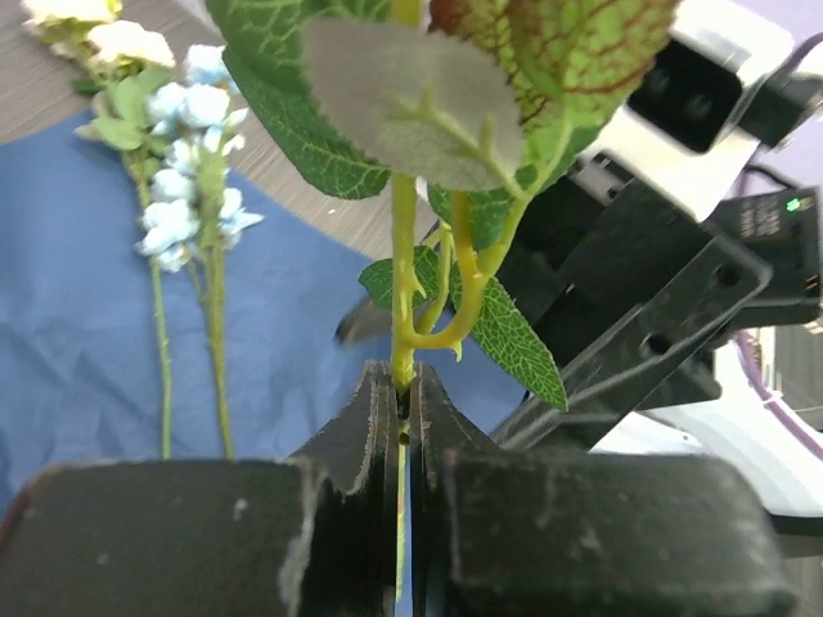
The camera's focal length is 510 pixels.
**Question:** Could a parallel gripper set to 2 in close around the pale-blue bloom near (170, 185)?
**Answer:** yes

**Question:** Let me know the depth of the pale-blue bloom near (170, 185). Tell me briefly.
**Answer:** The z-distance from the camera to the pale-blue bloom near (170, 185) is 47.6 cm.

